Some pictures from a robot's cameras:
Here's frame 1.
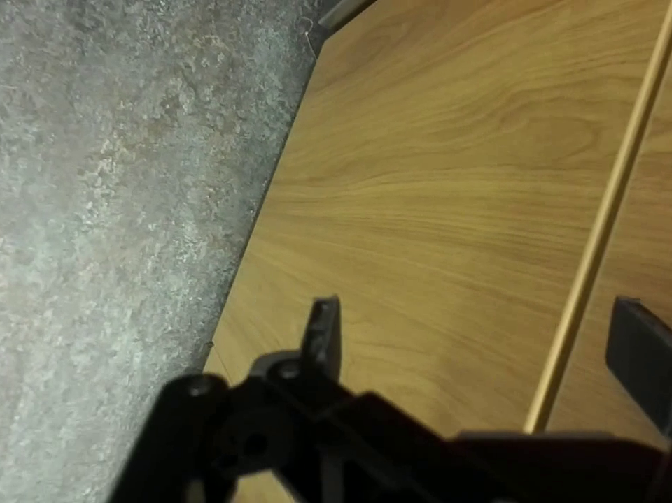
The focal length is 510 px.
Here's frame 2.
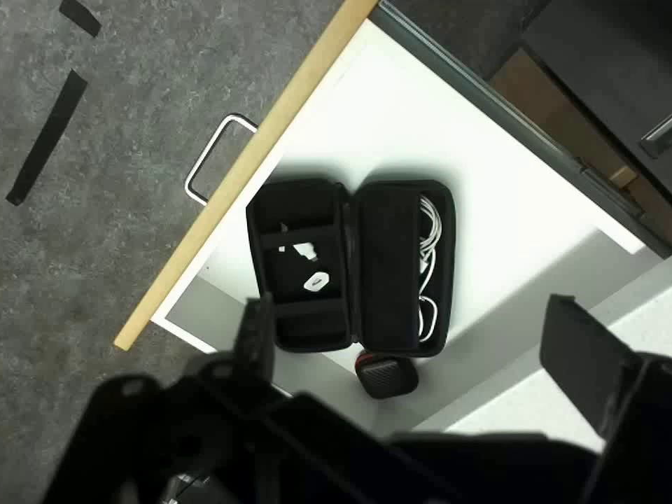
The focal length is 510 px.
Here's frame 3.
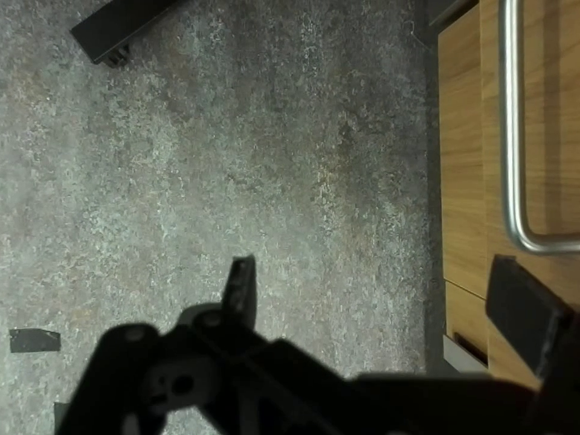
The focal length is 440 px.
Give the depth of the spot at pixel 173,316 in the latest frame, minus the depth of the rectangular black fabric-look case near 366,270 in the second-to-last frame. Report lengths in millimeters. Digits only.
318

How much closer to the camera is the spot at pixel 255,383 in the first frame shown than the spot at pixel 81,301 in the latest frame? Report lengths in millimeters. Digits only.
766

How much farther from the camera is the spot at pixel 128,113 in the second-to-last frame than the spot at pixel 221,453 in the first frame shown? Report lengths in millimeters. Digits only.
1175

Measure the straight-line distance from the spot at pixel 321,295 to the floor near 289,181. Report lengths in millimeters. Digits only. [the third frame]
244

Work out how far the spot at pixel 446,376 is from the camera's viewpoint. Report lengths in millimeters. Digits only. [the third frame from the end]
265

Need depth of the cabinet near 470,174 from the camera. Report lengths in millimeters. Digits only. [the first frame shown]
309

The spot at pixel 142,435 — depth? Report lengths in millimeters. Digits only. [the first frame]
97

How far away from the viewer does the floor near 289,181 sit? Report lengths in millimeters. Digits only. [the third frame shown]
901

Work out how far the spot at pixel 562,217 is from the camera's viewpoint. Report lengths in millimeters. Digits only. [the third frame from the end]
232

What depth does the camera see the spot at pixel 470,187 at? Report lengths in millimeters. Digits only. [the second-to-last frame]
551

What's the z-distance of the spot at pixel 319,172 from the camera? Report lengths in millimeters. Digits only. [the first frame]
554

